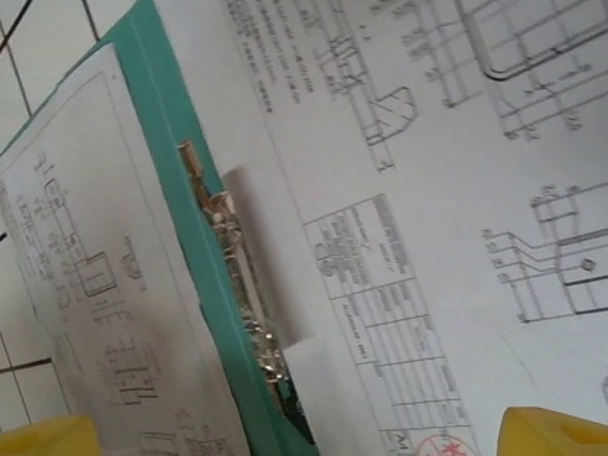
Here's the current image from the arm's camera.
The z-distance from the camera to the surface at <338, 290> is 204 mm.
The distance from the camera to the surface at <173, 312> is 279 mm.
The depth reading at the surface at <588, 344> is 147 mm.
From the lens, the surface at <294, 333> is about 222 mm away.
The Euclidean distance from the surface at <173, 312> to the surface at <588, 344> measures 189 mm.
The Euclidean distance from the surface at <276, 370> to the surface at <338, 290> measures 50 mm.
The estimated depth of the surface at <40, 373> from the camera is 439 mm.
